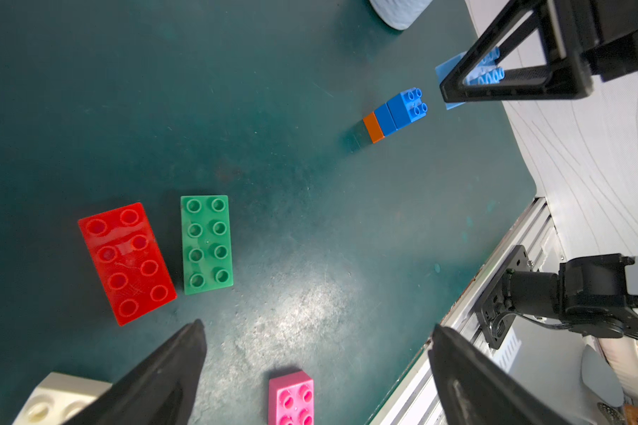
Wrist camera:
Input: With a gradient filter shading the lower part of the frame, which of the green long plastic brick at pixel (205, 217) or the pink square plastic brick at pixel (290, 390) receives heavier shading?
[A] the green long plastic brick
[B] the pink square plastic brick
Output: B
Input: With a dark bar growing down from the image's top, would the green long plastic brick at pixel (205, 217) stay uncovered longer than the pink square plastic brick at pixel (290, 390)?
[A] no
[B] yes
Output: A
